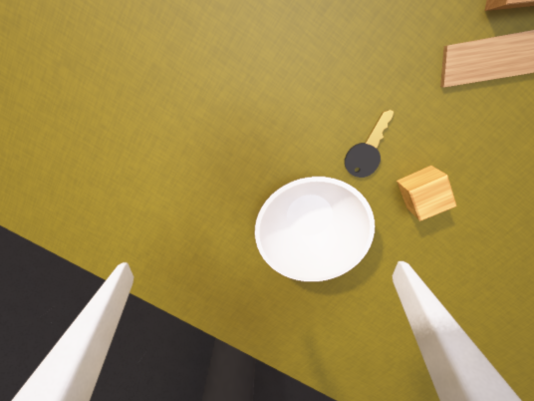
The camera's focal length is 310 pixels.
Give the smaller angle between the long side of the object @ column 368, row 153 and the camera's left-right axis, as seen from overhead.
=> 76 degrees
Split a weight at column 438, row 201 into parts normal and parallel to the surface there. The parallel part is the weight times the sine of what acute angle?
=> 0 degrees
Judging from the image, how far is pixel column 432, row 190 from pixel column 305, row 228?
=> 0.092 meters
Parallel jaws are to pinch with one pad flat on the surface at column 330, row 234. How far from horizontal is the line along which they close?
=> 41 degrees
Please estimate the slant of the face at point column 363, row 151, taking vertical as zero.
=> 90 degrees
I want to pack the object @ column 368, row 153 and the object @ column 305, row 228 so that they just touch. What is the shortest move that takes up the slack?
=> 0.018 meters
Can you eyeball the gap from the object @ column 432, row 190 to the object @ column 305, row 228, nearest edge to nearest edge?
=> 0.030 meters
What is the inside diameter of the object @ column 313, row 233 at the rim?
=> 0.076 meters
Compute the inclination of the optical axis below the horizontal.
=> 68 degrees
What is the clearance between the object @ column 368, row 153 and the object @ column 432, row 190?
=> 0.019 meters
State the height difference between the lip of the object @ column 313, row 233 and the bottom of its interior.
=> 0.029 meters
